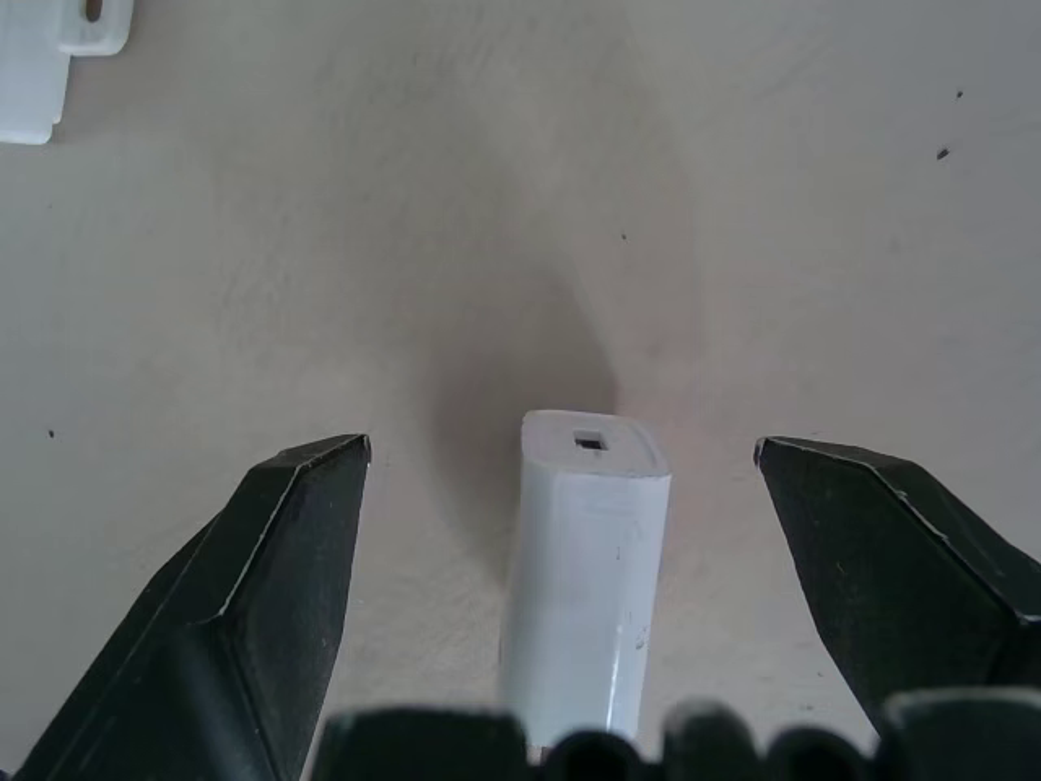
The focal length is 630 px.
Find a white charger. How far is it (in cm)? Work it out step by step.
Position in the image: (584, 570)
Endpoints: (509, 575), (655, 590)
Size in the image = √((655 − 509)² + (590 − 575)²) = 147 px
True size ≈ 2.3 cm
Depth = focal length × true size / size in the image = 630 × 2.3 / 147 = 9.9 cm
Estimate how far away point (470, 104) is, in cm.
11.1
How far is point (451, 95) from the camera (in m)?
0.111
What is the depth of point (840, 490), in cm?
8.2
